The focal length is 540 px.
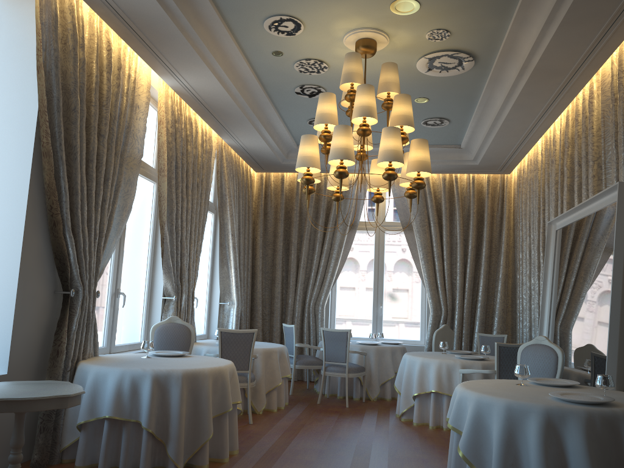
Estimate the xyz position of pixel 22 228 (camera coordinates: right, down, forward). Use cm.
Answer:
(-241, -4, 450)

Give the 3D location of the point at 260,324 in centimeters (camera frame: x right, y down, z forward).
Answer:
(-100, 175, 1046)

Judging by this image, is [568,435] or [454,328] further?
[454,328]

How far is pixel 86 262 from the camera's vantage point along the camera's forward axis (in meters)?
5.01

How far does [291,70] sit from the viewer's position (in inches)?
266

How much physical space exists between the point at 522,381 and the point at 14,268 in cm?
434

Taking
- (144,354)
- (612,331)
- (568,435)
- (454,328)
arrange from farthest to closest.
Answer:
(454,328) → (144,354) → (612,331) → (568,435)

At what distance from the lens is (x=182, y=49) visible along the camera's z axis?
5750 mm

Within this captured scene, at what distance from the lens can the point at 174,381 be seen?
4.56 metres

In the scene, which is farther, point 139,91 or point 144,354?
point 139,91

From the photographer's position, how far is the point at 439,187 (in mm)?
10593

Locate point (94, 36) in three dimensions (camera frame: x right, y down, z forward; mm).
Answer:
(-2137, -1940, 5300)

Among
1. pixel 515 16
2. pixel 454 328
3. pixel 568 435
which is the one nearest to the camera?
pixel 568 435

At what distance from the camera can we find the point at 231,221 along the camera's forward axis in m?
9.23

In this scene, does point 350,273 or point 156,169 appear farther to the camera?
point 350,273

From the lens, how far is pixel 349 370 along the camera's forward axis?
791cm

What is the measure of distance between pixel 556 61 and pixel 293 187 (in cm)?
616

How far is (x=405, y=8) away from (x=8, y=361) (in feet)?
15.5

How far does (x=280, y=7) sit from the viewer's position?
5.32 meters

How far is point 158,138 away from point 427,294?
566cm

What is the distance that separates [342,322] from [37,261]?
43.1 feet

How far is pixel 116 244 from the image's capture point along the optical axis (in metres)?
5.70

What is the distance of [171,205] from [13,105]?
8.61 feet
